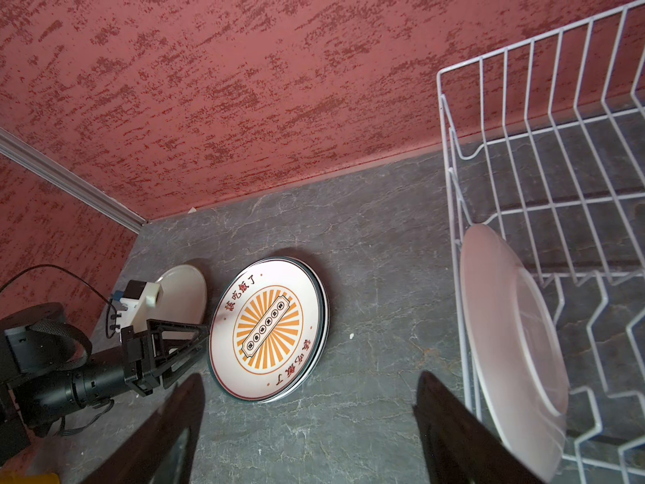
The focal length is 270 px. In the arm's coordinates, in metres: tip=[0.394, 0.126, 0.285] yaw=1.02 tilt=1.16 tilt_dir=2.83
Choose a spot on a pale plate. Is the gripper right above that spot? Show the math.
Pale plate: pixel (513, 338)
Spot straight below the gripper: (423, 429)
Gap right in the picture ≈ 0.087 m
Gap up in the picture ≈ 0.039 m
Picture right, in the arm's axes = (cos(yaw), sin(yaw)) = (cos(1.02), sin(1.02)) = (0.523, 0.852)
Picture up, in the arm's axes = (-sin(yaw), cos(yaw)) = (-0.852, 0.523)
Move = gap right * picture right + gap up * picture up = 0.087 * (0.523, 0.852) + 0.039 * (-0.852, 0.523) = (0.012, 0.095) m
Target = tip + move = (0.394, 0.126) + (0.012, 0.095) = (0.406, 0.221) m
Distance to move = sqrt(0.012^2 + 0.095^2) = 0.096 m
Lined up (within 0.02 m)? 0.096 >= 0.02, so no
